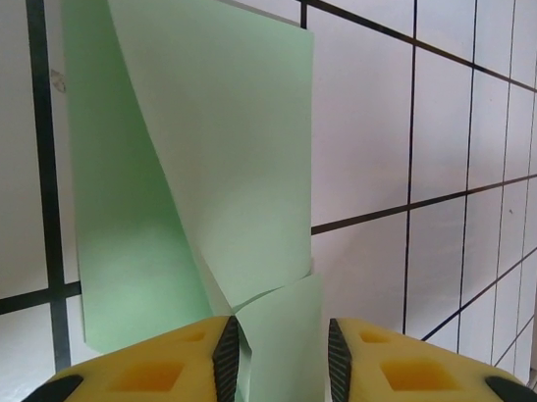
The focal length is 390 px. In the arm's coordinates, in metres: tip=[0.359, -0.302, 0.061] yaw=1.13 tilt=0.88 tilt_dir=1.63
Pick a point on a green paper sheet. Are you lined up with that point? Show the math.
Green paper sheet: pixel (143, 291)
Going straight down, the gripper lands at: (171, 287)
Gap right in the image: about -0.009 m
Gap up in the image: about 0.001 m
Image right, in the arm's axes = (cos(yaw), sin(yaw)) = (cos(1.13), sin(1.13)) = (0.427, 0.904)
Image up, in the arm's axes = (-sin(yaw), cos(yaw)) = (-0.904, 0.427)
Move = gap right * image right + gap up * image up = -0.009 * (0.427, 0.904) + 0.001 * (-0.904, 0.427) = (-0.005, -0.008) m
Goal = tip + move = (0.359, -0.302) + (-0.005, -0.008) = (0.354, -0.310) m
Length of the move = sqrt((-0.005)^2 + (-0.008)^2) = 0.009 m
Lined up (within 0.02 m)? 0.009 < 0.02, so yes
